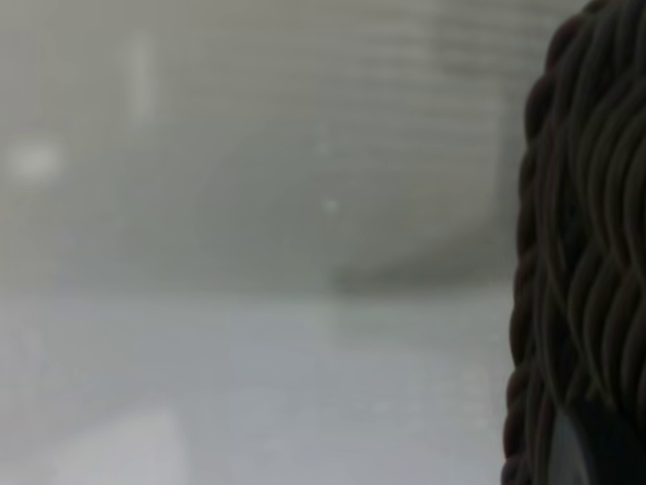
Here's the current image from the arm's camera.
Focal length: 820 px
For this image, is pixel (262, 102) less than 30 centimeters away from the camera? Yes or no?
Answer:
Yes.
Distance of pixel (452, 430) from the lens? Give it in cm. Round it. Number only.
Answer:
26
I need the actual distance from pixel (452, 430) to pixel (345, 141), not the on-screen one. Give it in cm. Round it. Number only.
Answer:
10
